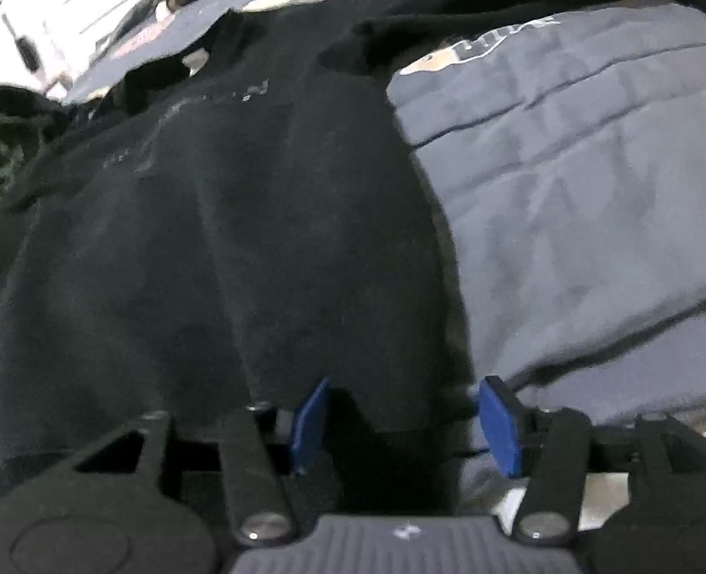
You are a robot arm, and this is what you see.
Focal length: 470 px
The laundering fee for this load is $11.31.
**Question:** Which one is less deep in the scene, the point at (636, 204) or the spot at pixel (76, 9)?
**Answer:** the point at (636, 204)

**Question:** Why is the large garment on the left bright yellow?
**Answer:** The large garment on the left is not yellow; it is black.

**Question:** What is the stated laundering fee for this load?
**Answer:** The stated laundering fee for this load is $11.31.

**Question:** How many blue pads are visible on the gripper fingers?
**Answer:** Two blue pads are visible on the gripper fingers.

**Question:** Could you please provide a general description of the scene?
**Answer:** A black garment is spread out on the left, and wrinkled grey fabric lies on the right. A dark gripper with two opposed fingers is visible along the lower edge. Other items are partly visible in the bright upper left corner.

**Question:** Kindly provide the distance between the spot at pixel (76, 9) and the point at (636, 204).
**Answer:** 2.186 m

